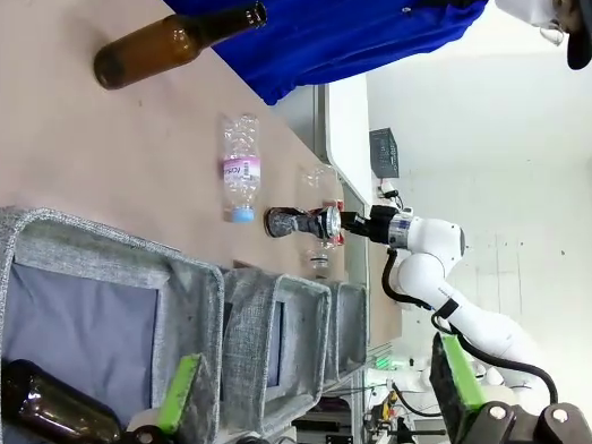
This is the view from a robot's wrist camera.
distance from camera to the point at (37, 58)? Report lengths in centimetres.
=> 31.5 centimetres
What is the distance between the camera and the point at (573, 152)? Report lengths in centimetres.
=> 276.2 centimetres
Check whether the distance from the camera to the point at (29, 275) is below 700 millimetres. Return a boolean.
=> true
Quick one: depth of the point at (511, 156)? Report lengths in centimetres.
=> 302.4 centimetres
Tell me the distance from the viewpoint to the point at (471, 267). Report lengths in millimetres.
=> 3287 millimetres
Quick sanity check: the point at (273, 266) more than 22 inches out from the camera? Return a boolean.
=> true
